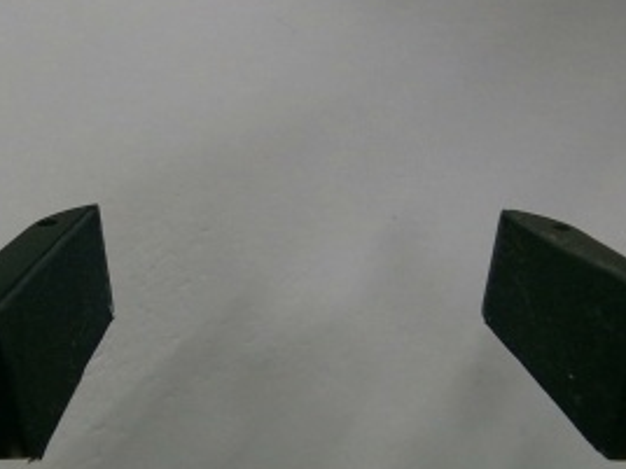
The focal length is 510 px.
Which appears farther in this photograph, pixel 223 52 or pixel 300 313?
pixel 223 52

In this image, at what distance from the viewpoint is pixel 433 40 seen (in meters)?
0.19

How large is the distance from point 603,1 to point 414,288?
0.465ft

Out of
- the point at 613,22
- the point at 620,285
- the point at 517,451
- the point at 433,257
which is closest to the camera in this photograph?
the point at 620,285

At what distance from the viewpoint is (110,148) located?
16.1cm

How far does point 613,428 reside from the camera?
0.08 meters

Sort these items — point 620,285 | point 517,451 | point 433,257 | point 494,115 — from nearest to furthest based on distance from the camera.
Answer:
point 620,285, point 517,451, point 433,257, point 494,115

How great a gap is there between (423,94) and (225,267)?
0.09 metres

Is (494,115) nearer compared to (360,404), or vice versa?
(360,404)

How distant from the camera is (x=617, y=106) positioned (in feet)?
0.57

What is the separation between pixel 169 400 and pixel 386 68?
0.424ft

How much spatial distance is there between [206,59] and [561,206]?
125 mm

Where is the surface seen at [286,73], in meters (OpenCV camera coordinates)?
(-0.010, -0.056, 0.178)

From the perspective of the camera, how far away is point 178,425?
0.395 ft

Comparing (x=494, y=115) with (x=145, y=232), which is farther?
(x=494, y=115)

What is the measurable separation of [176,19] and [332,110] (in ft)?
0.24

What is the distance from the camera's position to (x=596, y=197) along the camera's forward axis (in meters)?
0.16

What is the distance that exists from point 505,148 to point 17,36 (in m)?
0.18

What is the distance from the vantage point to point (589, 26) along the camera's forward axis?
0.19 meters

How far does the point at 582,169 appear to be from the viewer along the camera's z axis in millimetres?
162

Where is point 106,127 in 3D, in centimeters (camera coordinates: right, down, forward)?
(-6.9, -3.6, 16.5)

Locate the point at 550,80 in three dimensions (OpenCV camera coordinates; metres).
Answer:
(0.079, -0.052, 0.180)

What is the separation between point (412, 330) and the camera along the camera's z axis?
0.441 feet
